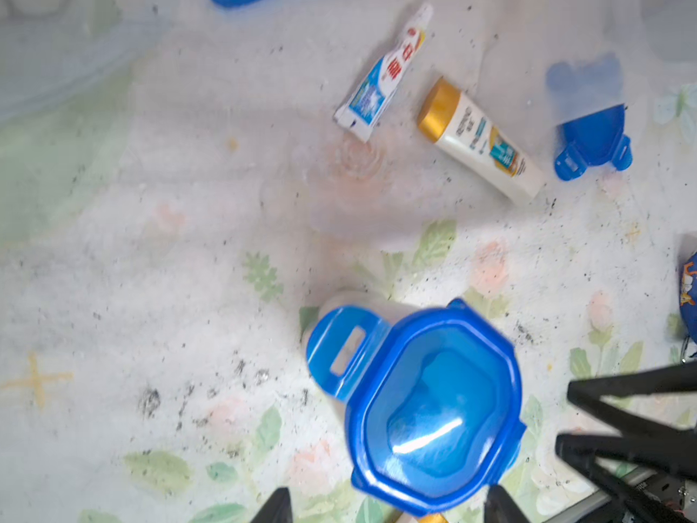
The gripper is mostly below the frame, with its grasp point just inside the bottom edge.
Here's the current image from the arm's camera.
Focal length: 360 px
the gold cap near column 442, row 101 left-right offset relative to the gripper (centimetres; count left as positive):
-4
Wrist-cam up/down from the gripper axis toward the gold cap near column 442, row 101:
up
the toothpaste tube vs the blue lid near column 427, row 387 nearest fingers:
blue lid
